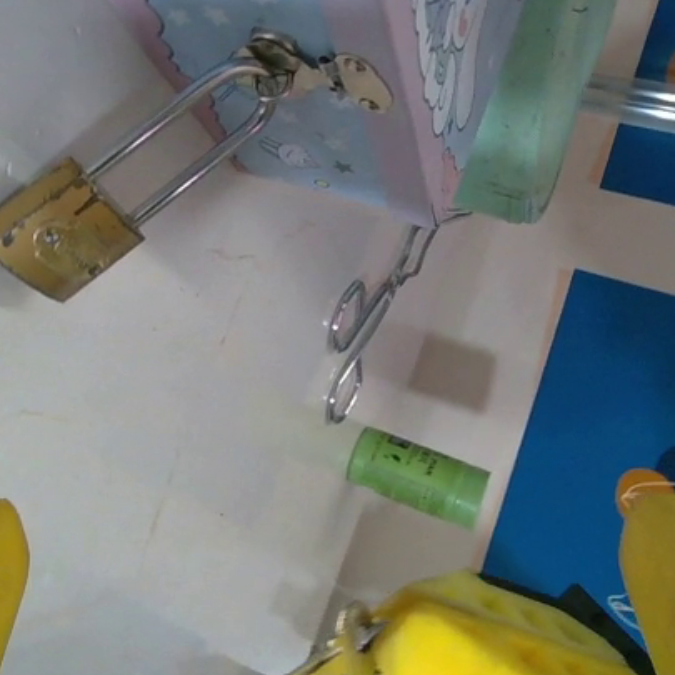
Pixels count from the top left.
Cam-frame fingertip up/down to face the padlock at (55, 232): Up
side offset from the fingertips to the padlock at (55, 232): 5.6 cm to the left
axial distance tip to the padlock at (55, 232): 6.1 cm
